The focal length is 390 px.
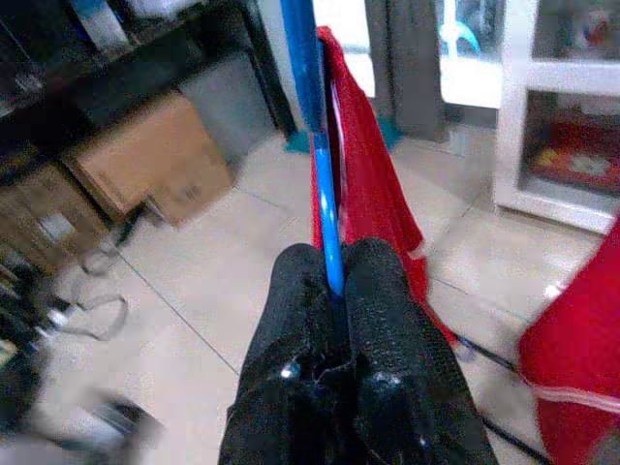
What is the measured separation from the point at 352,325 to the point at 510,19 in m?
0.985

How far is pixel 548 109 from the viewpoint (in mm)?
912

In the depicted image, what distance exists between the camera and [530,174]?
105.4 centimetres

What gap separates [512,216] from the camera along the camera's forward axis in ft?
3.761

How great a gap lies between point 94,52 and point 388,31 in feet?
3.106

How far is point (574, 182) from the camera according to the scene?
100.0 centimetres

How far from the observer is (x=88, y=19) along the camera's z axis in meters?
1.256

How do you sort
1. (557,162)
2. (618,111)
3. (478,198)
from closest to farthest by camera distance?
(618,111), (557,162), (478,198)

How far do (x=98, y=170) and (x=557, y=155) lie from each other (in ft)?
4.570

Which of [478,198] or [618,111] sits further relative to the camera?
[478,198]

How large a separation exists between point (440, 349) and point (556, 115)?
1056mm

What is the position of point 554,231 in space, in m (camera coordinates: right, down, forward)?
(0.668, 0.002, 1.069)

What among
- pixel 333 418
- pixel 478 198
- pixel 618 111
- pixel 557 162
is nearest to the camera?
pixel 333 418

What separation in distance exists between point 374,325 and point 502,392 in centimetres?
94.2

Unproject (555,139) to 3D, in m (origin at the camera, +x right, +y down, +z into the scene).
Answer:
(0.606, -0.227, 0.964)

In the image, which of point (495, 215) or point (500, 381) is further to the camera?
point (495, 215)

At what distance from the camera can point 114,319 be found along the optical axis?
1347 mm

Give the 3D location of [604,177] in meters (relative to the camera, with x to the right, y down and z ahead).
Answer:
(0.710, -0.128, 0.941)

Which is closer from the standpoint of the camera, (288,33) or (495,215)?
(288,33)

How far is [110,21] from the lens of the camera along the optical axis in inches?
50.52

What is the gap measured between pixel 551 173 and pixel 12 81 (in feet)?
4.996

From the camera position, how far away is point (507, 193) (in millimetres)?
1089

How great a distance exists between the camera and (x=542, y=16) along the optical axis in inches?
31.89
